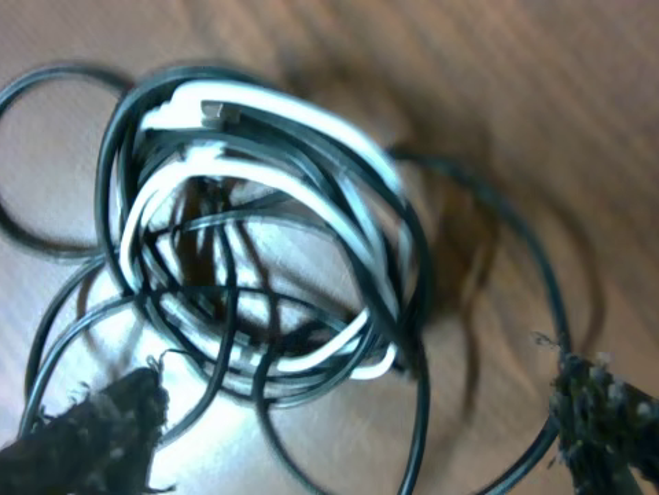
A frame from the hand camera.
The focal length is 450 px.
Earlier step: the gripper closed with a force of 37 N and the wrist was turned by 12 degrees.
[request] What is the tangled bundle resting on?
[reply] A wooden surface
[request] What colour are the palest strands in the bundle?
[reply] White
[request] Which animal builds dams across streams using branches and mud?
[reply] The beaver
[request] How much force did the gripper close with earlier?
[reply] 37 N
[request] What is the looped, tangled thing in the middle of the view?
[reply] It is a bundle of coiled cables.
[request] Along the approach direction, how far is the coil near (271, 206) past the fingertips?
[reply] ~95 millimetres
